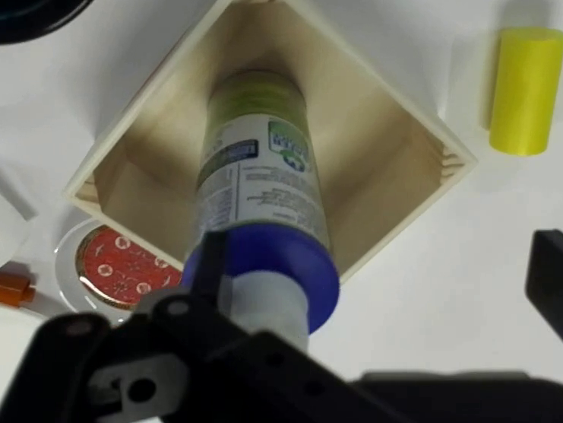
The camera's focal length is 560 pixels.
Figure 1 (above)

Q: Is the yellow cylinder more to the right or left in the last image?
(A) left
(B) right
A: (B)
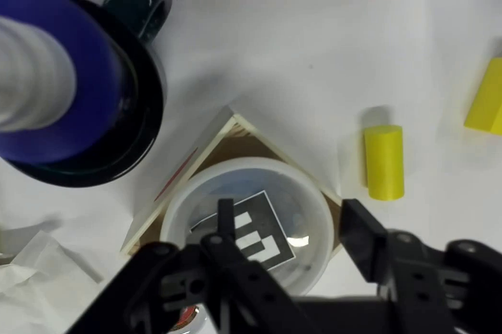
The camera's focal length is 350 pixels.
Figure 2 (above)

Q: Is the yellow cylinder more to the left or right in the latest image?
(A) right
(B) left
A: (A)
